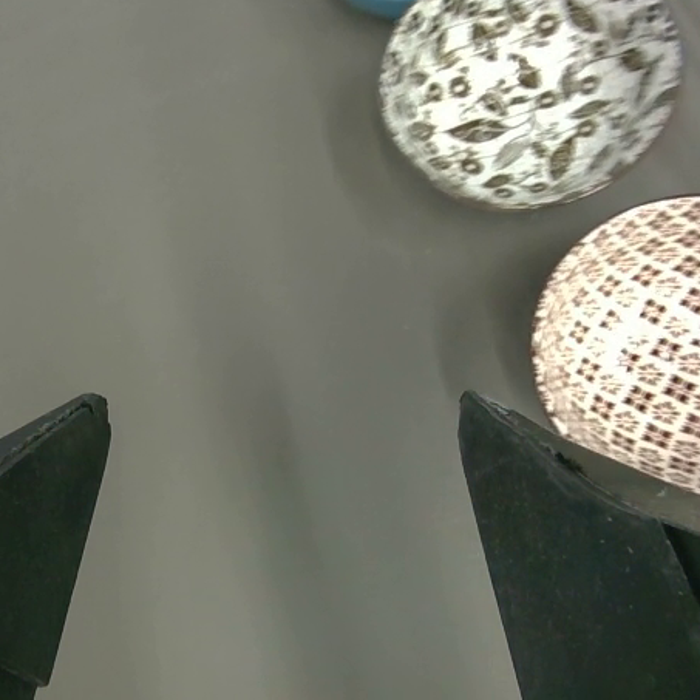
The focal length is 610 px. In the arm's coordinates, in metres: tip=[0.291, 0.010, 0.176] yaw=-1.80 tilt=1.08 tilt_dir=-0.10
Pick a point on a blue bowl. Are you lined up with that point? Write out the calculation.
Blue bowl: pixel (377, 0)
Where the gripper would land if lowered straight down: (361, 429)
Offset right in the image ≈ 0.019 m
Offset up in the image ≈ 0.204 m
Image right, in the arm's axes = (cos(yaw), sin(yaw)) = (cos(-1.80), sin(-1.80)) = (-0.227, -0.974)
Image up, in the arm's axes = (-sin(yaw), cos(yaw)) = (0.974, -0.227)
Move = offset right × image right + offset up × image up = 0.019 × (-0.227, -0.974) + 0.204 × (0.974, -0.227) = (0.194, -0.065) m
New position = tip + move = (0.291, 0.010) + (0.194, -0.065) = (0.485, -0.055) m
Length of the move = √(0.194² + (-0.065)²) = 0.205 m
Lined up (within 0.02 m)? 0.205 ≥ 0.02, so no
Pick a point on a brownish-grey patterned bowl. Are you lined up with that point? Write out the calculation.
Brownish-grey patterned bowl: pixel (532, 81)
Where the gripper would land if lowered straight down: (361, 429)
Offset right in the image ≈ 0.090 m
Offset up in the image ≈ 0.166 m
Image right, in the arm's axes = (cos(yaw), sin(yaw)) = (cos(-1.80), sin(-1.80)) = (-0.227, -0.974)
Image up, in the arm's axes = (-sin(yaw), cos(yaw)) = (0.974, -0.227)
Move = offset right × image right + offset up × image up = 0.090 × (-0.227, -0.974) + 0.166 × (0.974, -0.227) = (0.141, -0.125) m
New position = tip + move = (0.291, 0.010) + (0.141, -0.125) = (0.432, -0.115) m
Length of the move = √(0.141² + (-0.125)²) = 0.188 m
Lined up (within 0.02 m)? 0.188 ≥ 0.02, so no
